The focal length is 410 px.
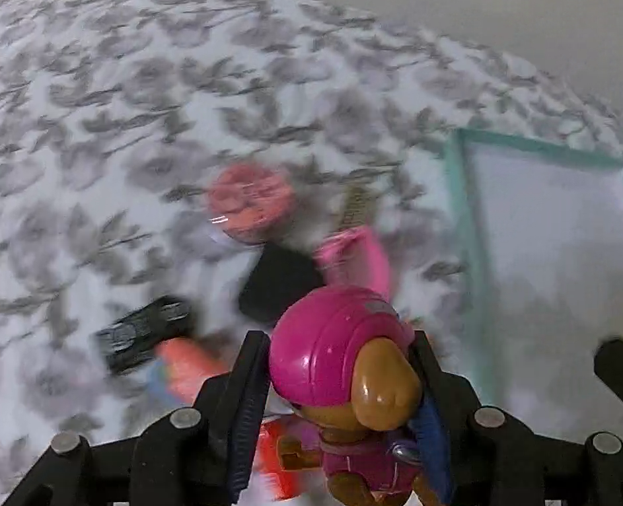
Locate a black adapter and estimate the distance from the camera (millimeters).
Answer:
[278, 284], 257 millimeters

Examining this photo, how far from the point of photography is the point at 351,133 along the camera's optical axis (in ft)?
1.146

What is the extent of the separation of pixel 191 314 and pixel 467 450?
0.230 m

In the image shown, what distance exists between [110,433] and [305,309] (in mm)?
217

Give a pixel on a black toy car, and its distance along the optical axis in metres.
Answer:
[146,333], 0.237 metres

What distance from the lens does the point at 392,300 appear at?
0.288 metres

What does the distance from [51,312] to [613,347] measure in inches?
13.39

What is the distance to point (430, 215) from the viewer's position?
1.054 ft

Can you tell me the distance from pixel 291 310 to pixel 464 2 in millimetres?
489

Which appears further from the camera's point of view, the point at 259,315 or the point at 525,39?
the point at 525,39

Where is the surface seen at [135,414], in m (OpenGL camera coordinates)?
(-0.118, -0.108, -0.237)

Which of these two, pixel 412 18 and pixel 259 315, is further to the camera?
pixel 412 18

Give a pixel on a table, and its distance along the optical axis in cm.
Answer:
[4,181], 29.9 cm

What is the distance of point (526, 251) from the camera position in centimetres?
31.2

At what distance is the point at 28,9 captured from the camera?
1.377 ft

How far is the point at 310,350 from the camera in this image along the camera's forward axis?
0.091 metres

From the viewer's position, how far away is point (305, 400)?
3.60 inches

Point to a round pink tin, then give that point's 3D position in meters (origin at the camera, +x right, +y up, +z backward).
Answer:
(252, 201), at (-0.042, 0.036, -0.283)

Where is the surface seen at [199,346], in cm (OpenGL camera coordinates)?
(-7.6, -6.3, -26.2)

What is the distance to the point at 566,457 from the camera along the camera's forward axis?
0.202 ft

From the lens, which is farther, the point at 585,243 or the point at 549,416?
the point at 585,243
